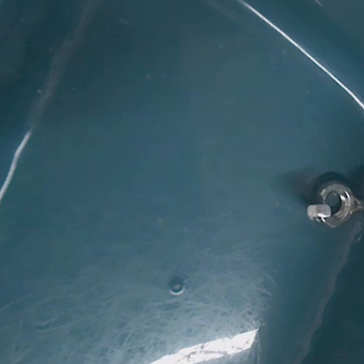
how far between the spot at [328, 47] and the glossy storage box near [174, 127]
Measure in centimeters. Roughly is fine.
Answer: 7 centimeters
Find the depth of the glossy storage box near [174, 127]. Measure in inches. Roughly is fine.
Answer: 8 inches
